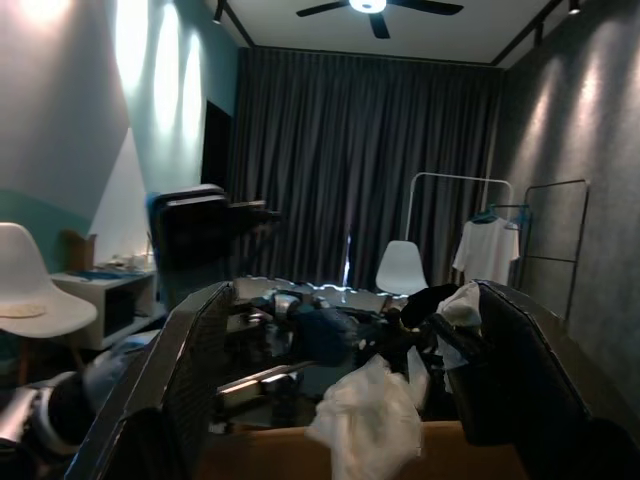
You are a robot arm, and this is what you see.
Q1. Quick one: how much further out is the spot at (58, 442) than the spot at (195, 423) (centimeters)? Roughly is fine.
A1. Close to 23 cm.

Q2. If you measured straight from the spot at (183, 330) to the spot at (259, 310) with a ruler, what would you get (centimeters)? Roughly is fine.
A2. Roughly 16 cm in a straight line.

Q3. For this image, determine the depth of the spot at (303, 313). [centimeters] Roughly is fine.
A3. Roughly 23 cm from the viewpoint.

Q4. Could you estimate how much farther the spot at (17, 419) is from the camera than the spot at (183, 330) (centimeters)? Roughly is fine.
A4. 22 cm behind.

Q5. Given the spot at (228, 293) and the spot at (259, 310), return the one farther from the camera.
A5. The spot at (259, 310), by depth.

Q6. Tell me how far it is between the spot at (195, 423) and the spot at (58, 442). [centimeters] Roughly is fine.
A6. About 31 cm.

